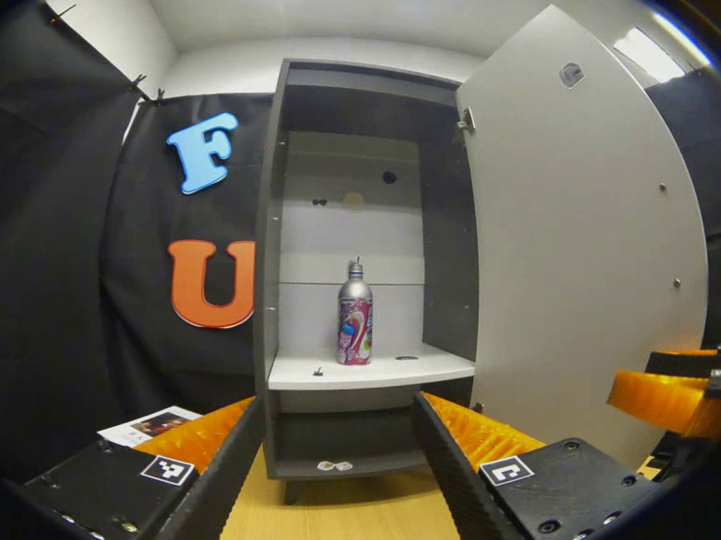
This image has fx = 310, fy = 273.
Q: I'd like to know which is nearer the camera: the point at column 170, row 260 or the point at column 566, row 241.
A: the point at column 566, row 241
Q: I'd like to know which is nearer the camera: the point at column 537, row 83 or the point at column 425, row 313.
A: the point at column 537, row 83
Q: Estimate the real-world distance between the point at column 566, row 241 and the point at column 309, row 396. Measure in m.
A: about 0.587 m
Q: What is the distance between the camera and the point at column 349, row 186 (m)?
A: about 0.655 m
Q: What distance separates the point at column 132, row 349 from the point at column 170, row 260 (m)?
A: about 0.338 m
